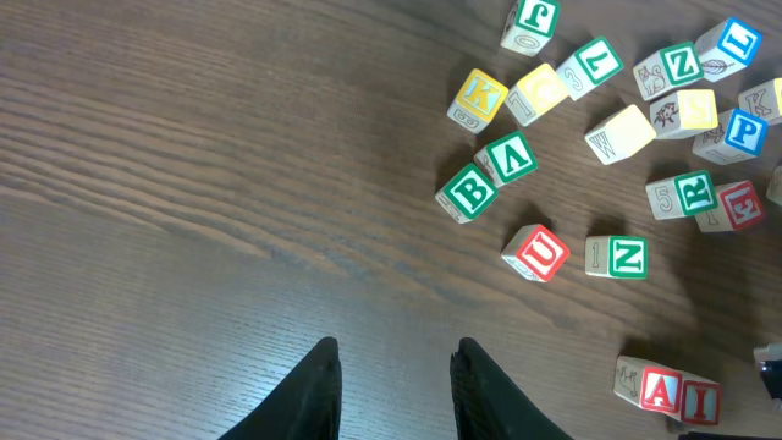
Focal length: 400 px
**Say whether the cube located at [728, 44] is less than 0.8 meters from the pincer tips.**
Yes.

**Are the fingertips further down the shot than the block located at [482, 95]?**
Yes.

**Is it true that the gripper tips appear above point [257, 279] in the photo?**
No.

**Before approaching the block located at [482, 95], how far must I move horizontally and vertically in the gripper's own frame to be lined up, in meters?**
right by 0.063, up by 0.028

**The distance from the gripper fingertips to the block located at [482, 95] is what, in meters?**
0.232

